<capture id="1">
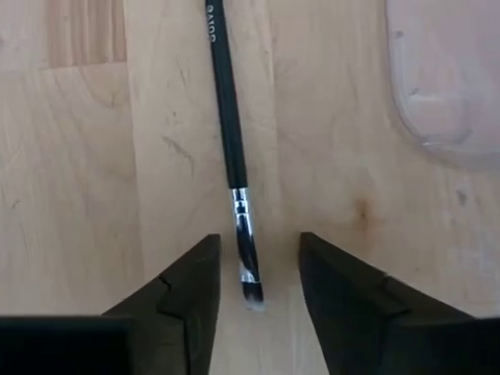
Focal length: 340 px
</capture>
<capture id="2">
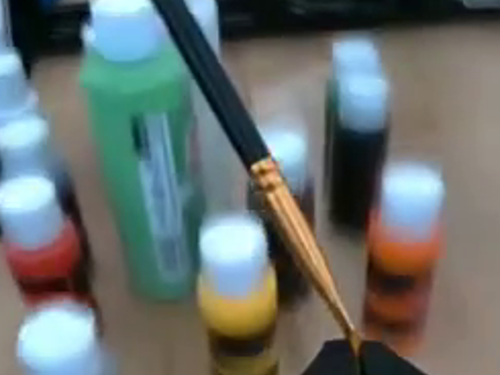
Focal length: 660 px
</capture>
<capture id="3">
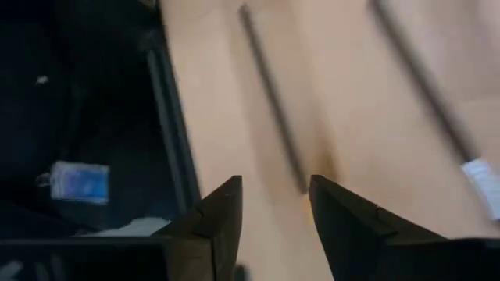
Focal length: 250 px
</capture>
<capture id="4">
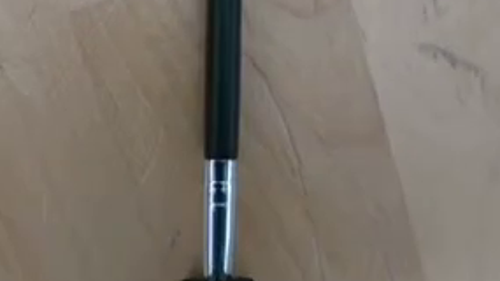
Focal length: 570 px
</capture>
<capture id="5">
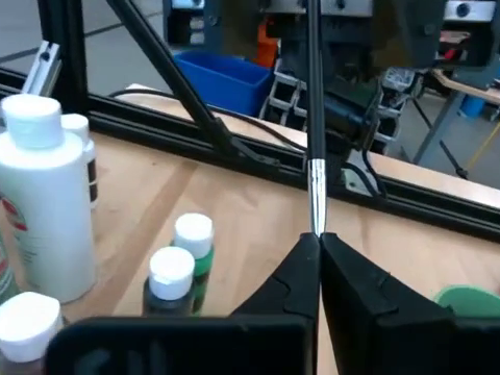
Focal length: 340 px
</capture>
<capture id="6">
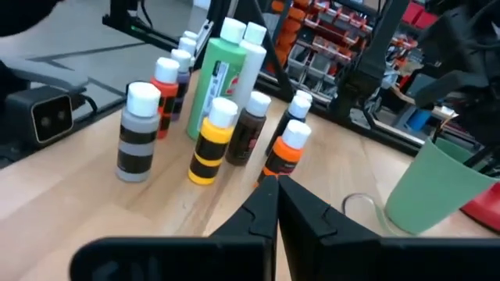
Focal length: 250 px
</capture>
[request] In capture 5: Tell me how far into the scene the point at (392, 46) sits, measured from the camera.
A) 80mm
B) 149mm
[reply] B
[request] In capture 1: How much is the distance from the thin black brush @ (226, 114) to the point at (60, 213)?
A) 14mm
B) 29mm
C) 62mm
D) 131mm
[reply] C
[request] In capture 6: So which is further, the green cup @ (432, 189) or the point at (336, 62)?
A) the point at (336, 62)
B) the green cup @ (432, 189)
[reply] A
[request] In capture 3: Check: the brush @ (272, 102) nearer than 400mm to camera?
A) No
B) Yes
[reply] B
